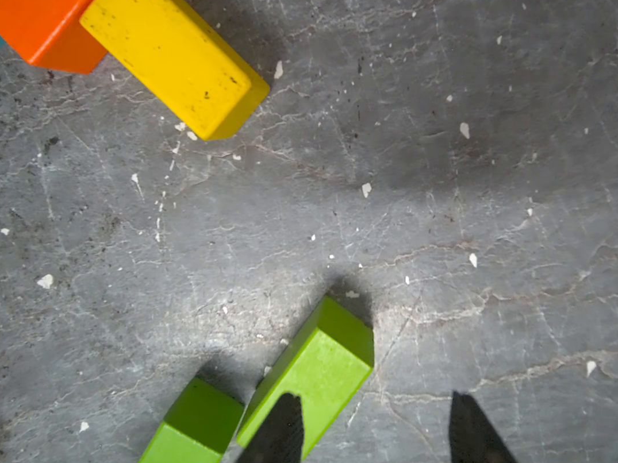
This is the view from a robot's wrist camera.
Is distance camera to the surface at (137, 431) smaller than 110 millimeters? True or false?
False.

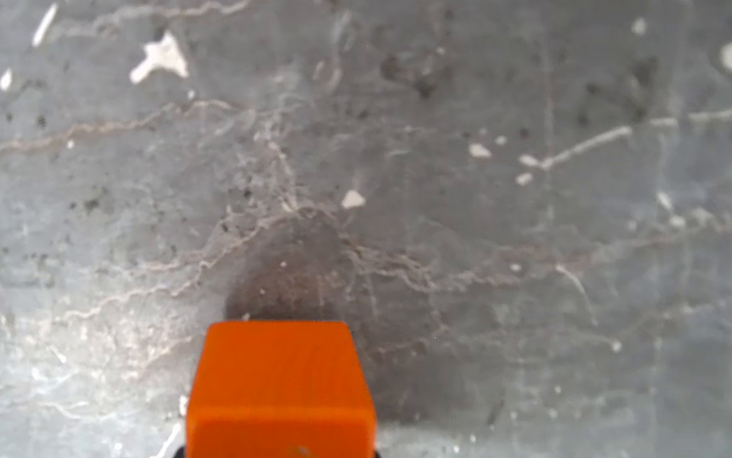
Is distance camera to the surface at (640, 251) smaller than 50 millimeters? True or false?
False.

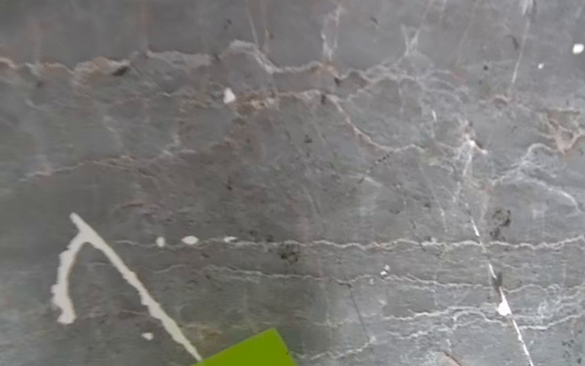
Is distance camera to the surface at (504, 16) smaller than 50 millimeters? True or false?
False.

